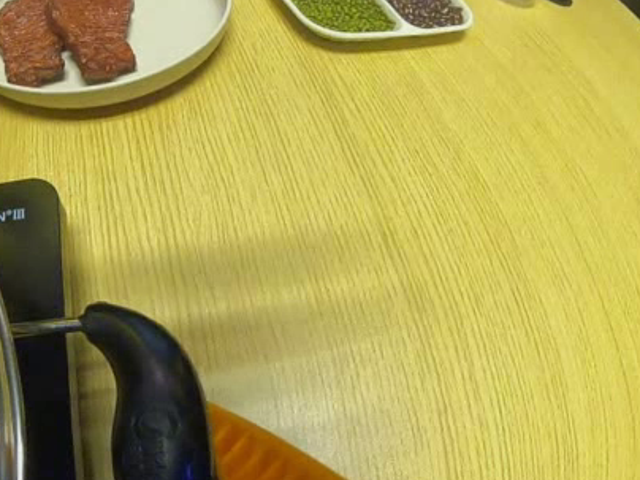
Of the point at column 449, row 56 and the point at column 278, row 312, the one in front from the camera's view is the point at column 278, row 312.
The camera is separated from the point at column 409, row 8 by 372 mm.
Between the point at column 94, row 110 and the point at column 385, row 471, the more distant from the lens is the point at column 94, row 110.
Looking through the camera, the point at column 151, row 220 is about 257 mm away.
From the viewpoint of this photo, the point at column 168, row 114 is 295 mm away.
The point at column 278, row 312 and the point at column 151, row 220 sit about 87 mm from each other.
